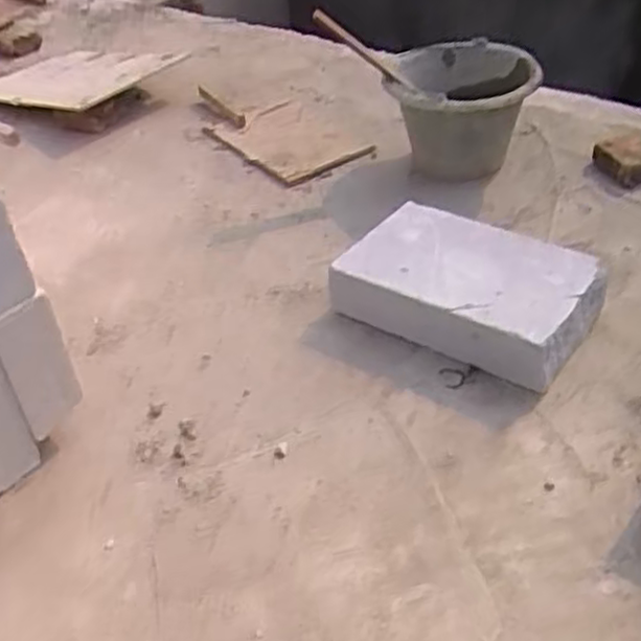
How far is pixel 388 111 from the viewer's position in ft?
4.70

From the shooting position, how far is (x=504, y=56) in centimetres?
128.2

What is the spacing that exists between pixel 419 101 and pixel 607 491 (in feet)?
2.08

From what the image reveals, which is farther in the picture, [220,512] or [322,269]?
[322,269]

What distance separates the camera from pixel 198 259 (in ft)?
3.85

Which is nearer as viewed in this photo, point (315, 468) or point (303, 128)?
point (315, 468)

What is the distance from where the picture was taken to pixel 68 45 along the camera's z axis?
1878mm

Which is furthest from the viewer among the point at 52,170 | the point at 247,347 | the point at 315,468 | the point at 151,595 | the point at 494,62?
the point at 52,170

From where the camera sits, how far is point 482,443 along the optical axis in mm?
869

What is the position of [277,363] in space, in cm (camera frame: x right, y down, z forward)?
(-5.5, 5.6, 101.4)

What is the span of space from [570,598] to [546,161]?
0.79 m

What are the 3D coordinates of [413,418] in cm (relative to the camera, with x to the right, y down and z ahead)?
(10.9, 11.5, 90.4)

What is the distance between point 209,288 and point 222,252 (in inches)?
3.03

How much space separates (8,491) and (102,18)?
1.44 meters

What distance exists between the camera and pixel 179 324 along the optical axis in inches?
42.52

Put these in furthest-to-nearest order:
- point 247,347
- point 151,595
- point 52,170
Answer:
point 52,170 → point 247,347 → point 151,595

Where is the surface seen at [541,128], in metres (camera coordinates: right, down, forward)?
(0.387, -0.337, 1.370)

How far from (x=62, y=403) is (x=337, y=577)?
36.8cm

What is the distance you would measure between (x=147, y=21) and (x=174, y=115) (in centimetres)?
51.1

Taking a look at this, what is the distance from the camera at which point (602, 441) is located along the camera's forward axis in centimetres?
84.9

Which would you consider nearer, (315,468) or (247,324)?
(315,468)

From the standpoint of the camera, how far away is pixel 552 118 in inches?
56.08

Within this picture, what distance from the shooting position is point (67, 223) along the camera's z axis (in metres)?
1.28
